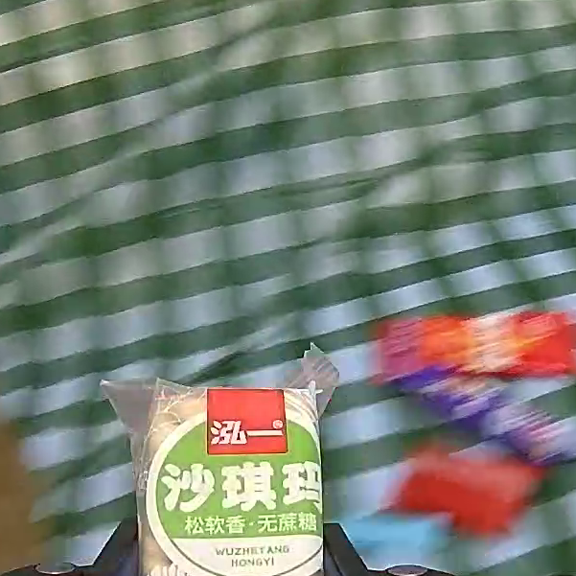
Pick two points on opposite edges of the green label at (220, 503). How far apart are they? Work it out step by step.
Real size ≈ 3.2 cm
Opposite edges: (146, 504), (321, 502)
Size in pixels = √((321 - 146)² + (504 - 502)²) = 175 px
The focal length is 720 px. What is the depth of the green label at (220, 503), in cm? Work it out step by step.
Depth = focal length · real size / size in pixels = 720 · 3.2 / 175 = 13.2 cm
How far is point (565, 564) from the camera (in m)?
0.337
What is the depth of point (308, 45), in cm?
57.7
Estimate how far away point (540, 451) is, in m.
0.390
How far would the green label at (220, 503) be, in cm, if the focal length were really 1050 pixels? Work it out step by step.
Depth = focal length · real size / size in pixels = 1050 · 3.2 / 175 = 19.2 cm
